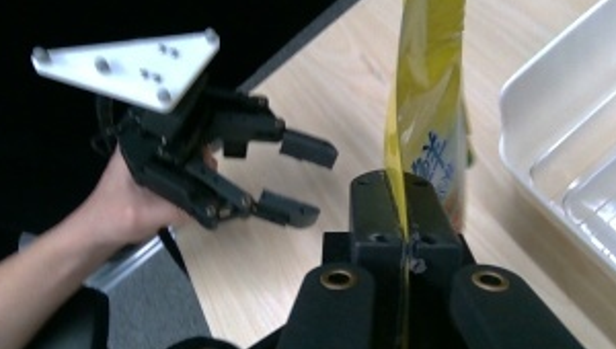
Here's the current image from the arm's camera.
Along the camera's viewing axis, the spot at (319, 171) is 40 centimeters out.
Along the camera's viewing axis, the spot at (497, 167) is 32 centimeters out.
Along the camera's viewing axis, the spot at (120, 298) is 137 centimeters out.
Along the camera's viewing axis, the spot at (304, 118) is 44 centimeters out.
Along the camera's viewing axis, the spot at (354, 165) is 39 centimeters out.
Along the camera's viewing axis, the spot at (440, 317) is 8 centimeters out.
The photo places the spot at (506, 111) at a depth of 26 centimeters.
The vector from the spot at (440, 317) to the spot at (304, 118) has a length of 37 centimeters.
